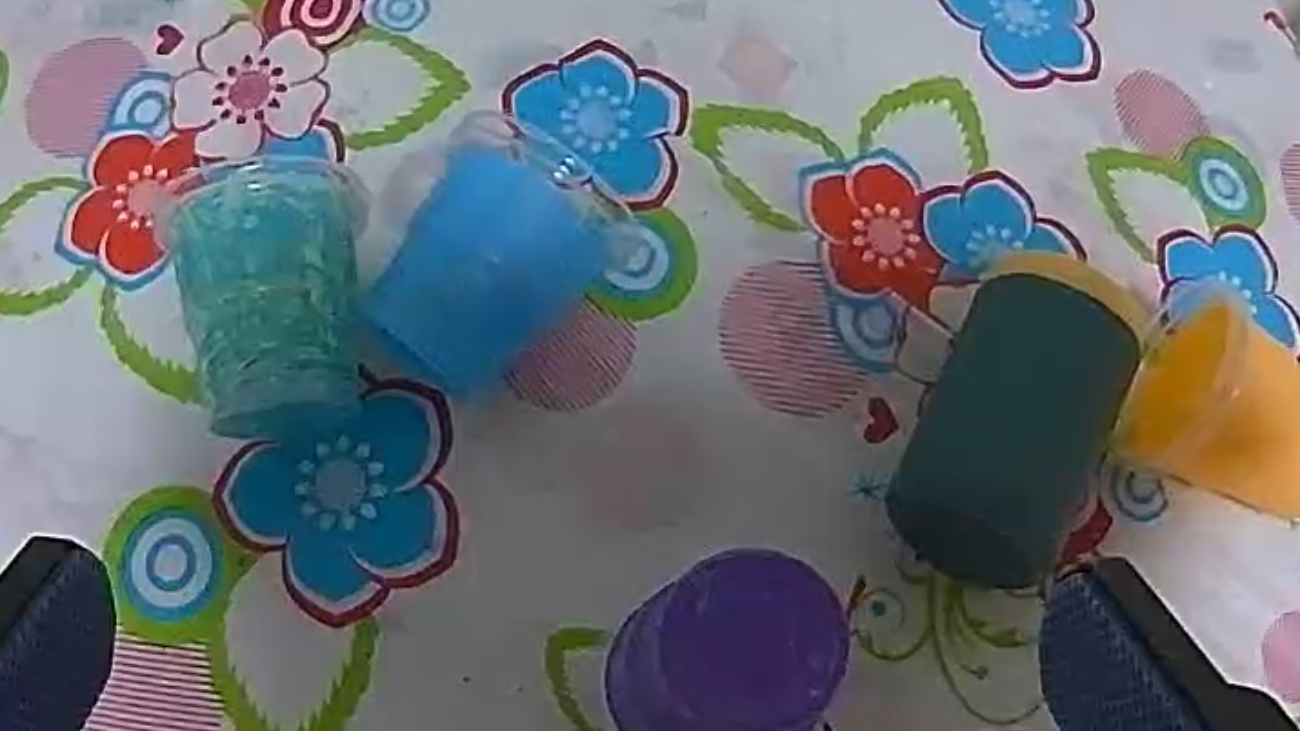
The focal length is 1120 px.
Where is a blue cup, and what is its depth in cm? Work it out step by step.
Pixel: (513, 235)
Edge pixels: (413, 220), (568, 309)
Size in pixels = √((568 - 413)² + (309 - 220)²) = 179 px
Real size ≈ 5.9 cm
Depth = focal length × real size / size in pixels = 1120 × 5.9 / 179 = 36.9 cm
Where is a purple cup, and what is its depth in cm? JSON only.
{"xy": [724, 671], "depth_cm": 27.4}
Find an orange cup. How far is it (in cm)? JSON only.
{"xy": [1219, 408], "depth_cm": 33.3}
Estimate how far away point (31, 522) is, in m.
0.362
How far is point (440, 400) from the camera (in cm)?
39.7
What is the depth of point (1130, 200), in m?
0.454
